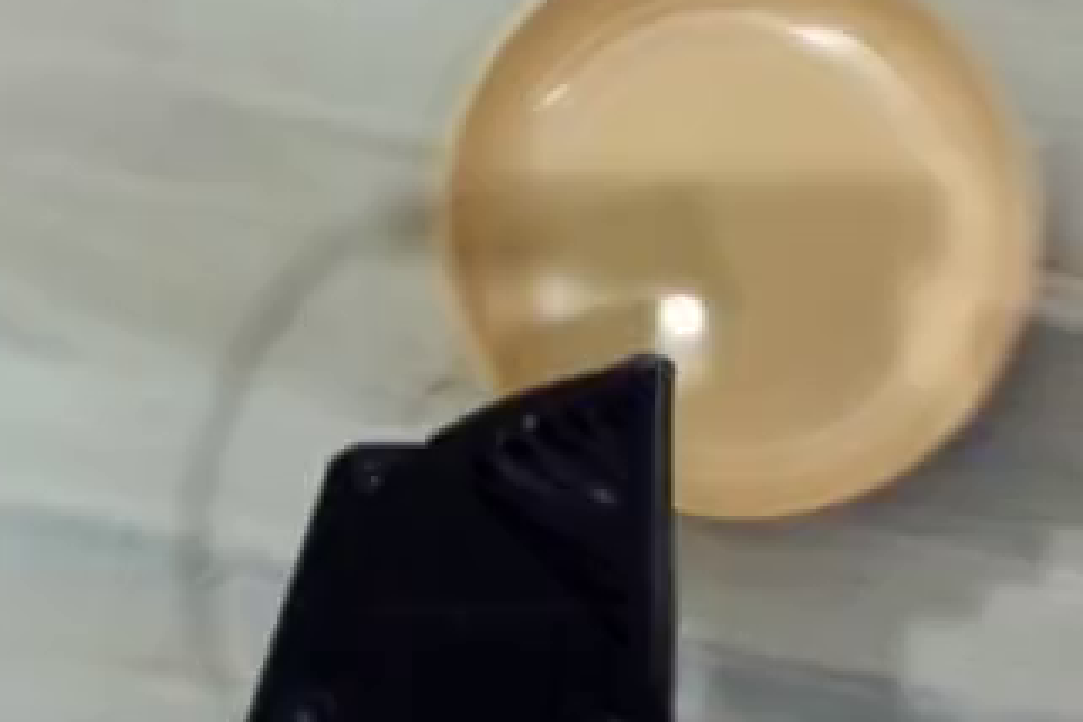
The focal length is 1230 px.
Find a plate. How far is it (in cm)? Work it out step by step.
Position in the image: (743, 197)
Edge pixels: (494, 51), (991, 383)
Apparent size = √((991 − 494)² + (383 − 51)²) = 598 px
Actual size ≈ 18.8 cm
Depth = focal length × actual size / apparent size = 1230 × 18.8 / 598 = 38.7 cm
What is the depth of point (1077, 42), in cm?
39.2
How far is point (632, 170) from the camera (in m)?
0.39
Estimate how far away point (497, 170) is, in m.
0.39
